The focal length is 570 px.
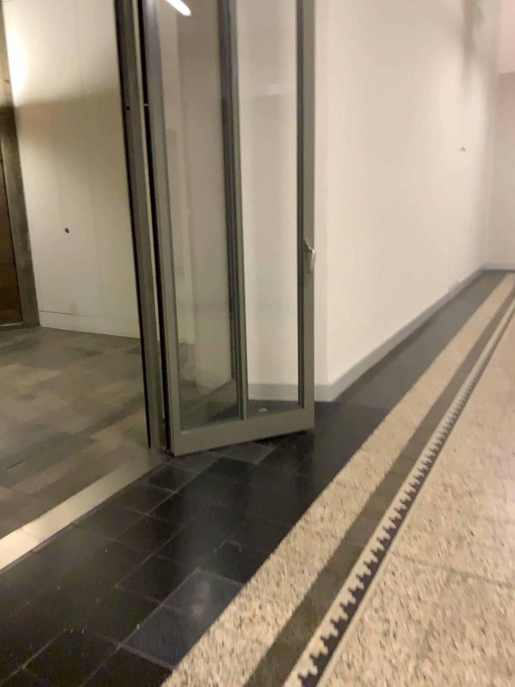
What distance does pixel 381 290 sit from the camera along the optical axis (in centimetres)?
459

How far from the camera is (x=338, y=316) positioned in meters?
3.93

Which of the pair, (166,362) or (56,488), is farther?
(166,362)

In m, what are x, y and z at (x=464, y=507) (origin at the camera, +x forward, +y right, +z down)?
(2.40, 0.87, 0.72)

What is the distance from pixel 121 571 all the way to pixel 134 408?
1695 millimetres

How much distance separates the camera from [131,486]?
2633 mm

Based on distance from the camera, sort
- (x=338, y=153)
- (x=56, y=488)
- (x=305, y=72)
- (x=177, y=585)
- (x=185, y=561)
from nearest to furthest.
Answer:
(x=177, y=585), (x=185, y=561), (x=56, y=488), (x=305, y=72), (x=338, y=153)

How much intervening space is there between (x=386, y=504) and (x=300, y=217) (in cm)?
148

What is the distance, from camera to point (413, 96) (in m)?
4.86

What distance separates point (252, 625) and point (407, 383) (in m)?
2.51

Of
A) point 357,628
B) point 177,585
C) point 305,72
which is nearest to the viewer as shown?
point 357,628

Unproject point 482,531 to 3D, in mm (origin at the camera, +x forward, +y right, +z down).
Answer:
(2227, 884, 762)

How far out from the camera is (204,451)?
9.68 ft

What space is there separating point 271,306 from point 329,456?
1149 millimetres

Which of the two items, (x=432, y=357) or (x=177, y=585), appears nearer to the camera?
(x=177, y=585)

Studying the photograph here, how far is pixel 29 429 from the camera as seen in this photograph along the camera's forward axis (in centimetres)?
334

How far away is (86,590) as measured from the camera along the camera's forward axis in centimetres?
194

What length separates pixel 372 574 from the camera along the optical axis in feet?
6.55

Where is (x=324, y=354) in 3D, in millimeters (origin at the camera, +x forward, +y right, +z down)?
(3791, 453, 122)

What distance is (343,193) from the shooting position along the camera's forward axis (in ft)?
12.4

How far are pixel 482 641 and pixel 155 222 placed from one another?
6.97 feet

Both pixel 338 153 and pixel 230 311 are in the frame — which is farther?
pixel 338 153

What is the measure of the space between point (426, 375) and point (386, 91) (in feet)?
7.12
